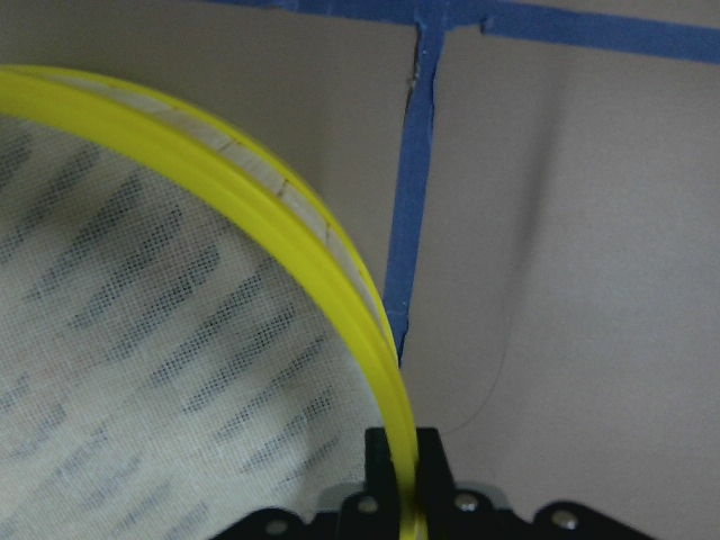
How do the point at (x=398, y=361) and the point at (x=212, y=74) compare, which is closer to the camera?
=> The point at (x=212, y=74) is nearer the lens.
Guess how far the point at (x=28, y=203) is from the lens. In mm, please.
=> 127 mm.
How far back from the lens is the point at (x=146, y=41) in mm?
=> It's 153 mm away.
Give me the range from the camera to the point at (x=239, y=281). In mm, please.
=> 138 mm, roughly.
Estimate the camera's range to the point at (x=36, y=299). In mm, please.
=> Depth: 138 mm.
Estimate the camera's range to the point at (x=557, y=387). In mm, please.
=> Estimated at 194 mm.
